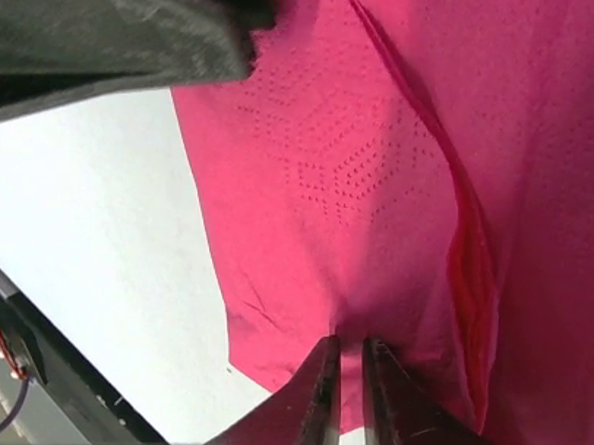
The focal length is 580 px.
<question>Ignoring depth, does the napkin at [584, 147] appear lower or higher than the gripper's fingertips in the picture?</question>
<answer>Higher</answer>
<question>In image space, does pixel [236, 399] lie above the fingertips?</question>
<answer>No</answer>
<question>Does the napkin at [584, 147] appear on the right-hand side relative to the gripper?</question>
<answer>Yes</answer>
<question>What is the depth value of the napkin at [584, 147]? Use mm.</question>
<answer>100</answer>
